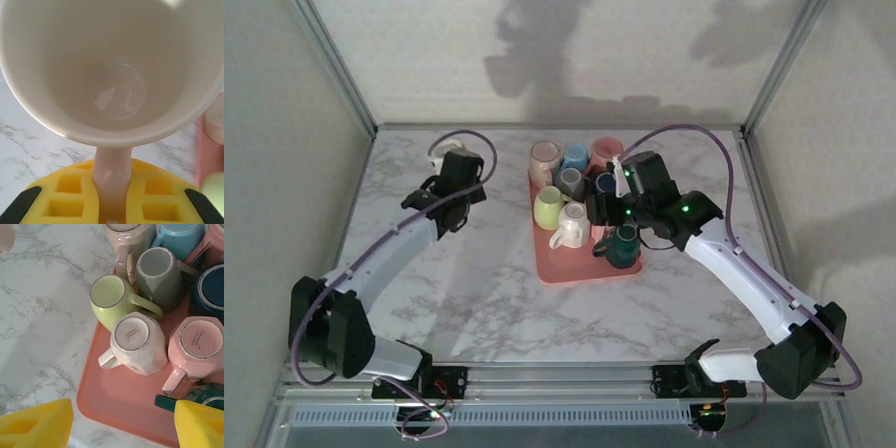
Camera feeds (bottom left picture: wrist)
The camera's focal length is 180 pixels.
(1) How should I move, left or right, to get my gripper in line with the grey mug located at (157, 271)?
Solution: right
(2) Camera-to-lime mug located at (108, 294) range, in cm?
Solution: 26.9 cm
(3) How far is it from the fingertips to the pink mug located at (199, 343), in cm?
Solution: 14.5 cm
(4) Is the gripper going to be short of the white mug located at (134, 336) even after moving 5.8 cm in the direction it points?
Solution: yes
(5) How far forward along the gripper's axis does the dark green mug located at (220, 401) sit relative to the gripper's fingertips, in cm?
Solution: 7.1 cm
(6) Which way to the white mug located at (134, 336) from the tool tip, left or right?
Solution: right
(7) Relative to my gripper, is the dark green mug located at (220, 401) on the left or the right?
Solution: right
